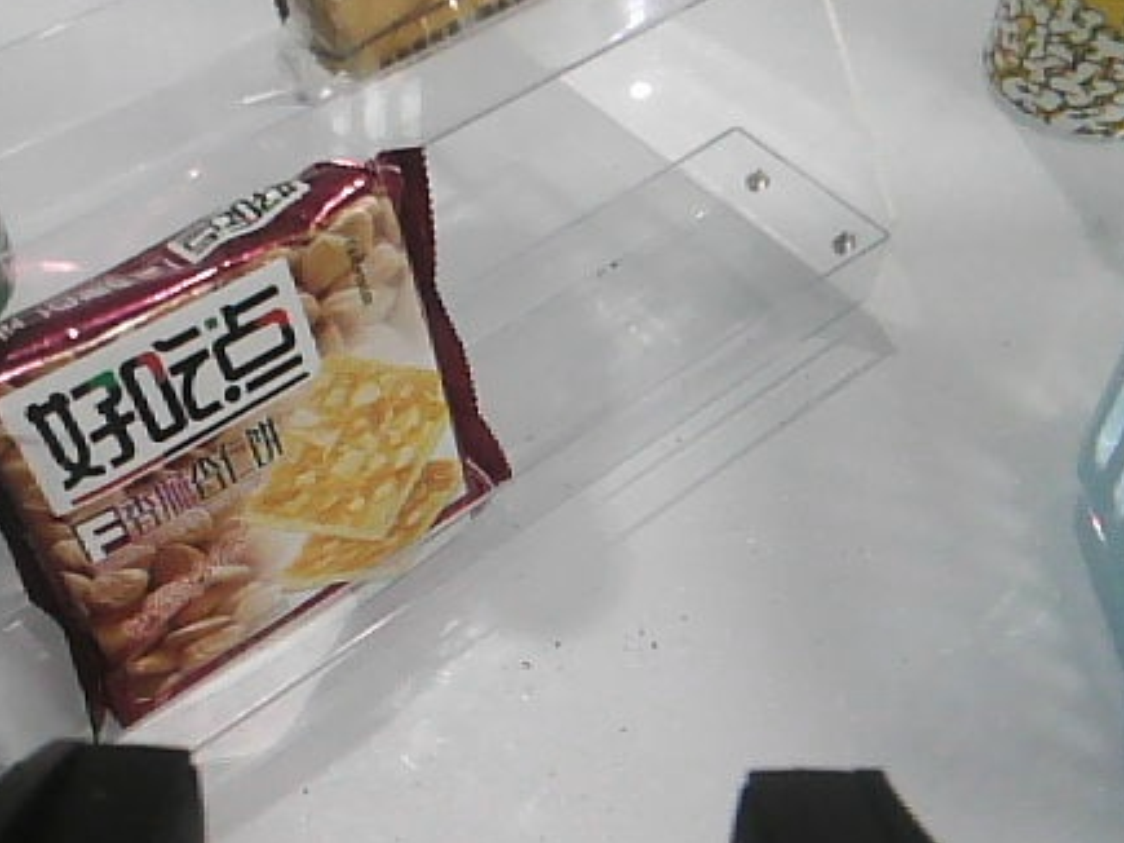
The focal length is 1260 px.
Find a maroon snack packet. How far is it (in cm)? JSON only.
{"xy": [223, 433], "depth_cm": 32.9}
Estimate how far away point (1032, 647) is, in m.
0.398
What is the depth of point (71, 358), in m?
0.299
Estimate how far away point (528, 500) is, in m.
0.430
